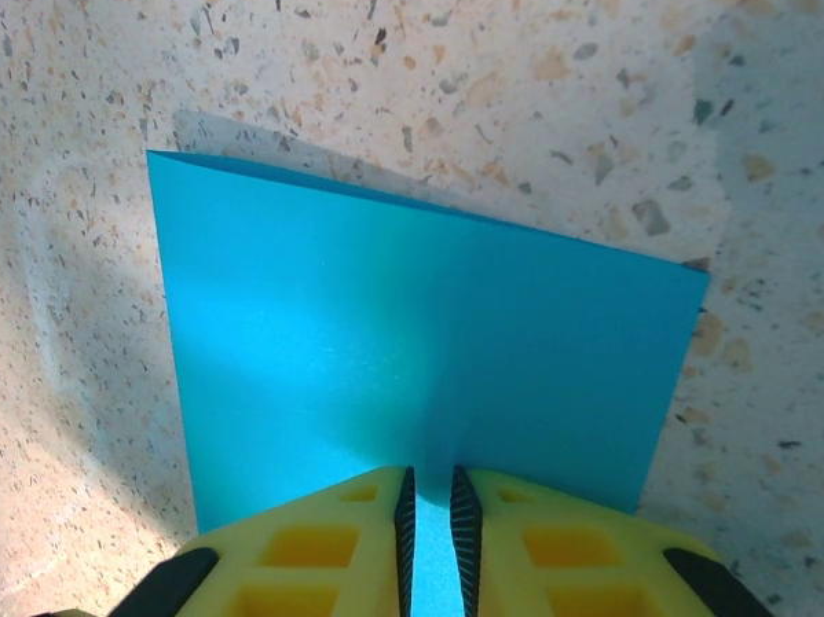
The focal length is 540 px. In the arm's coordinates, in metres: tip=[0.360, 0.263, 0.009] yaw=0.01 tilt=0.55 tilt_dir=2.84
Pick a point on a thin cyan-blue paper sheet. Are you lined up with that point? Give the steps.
Thin cyan-blue paper sheet: at (362, 329)
Going straight down, the gripper lands at: (438, 492)
Error right in the picture ≈ -0.013 m
Error up in the picture ≈ 0.029 m
Picture right, in the arm's axes = (cos(yaw), sin(yaw)) = (cos(0.01), sin(0.01)) = (1.000, 0.010)
Picture up, in the arm's axes = (-sin(yaw), cos(yaw)) = (-0.010, 1.000)
Move = error right * picture right + error up * picture up = -0.013 * (1.000, 0.010) + 0.029 * (-0.010, 1.000) = (-0.013, 0.029) m
Target = tip + move = (0.360, 0.263) + (-0.013, 0.029) = (0.347, 0.292) m
Distance to move = sqrt((-0.013)^2 + 0.029^2) = 0.032 m
Lined up (within 0.02 m)? 0.032 >= 0.02, so no
